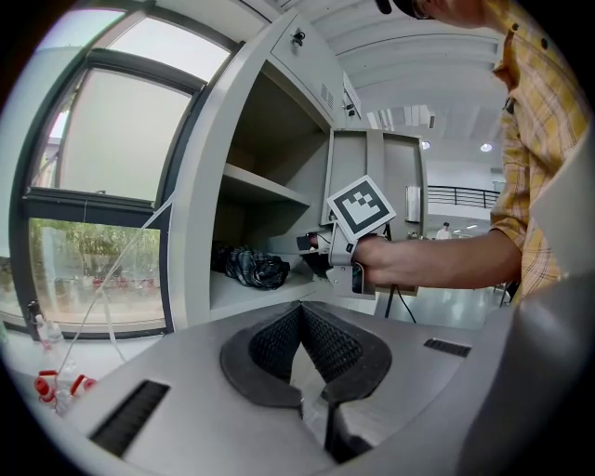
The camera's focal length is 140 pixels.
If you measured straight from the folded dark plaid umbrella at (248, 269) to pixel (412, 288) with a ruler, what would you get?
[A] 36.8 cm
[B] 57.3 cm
A

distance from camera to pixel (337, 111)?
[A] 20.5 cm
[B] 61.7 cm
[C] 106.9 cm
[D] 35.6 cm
D

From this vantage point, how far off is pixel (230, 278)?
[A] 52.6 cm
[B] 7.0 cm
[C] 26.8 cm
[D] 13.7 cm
C

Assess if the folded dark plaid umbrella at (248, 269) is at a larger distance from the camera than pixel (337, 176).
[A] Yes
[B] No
B

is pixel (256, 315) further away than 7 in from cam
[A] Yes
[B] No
B

